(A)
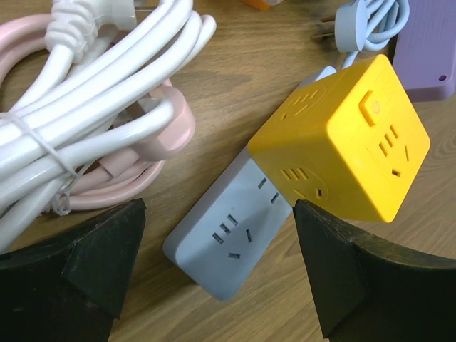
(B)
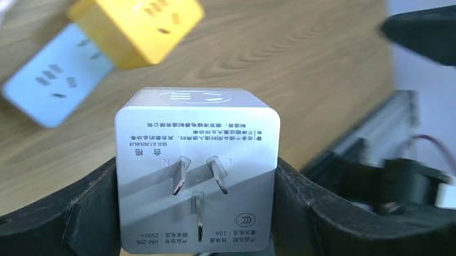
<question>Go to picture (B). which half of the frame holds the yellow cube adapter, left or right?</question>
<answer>Left.</answer>
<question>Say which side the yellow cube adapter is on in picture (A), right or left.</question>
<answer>Right.</answer>
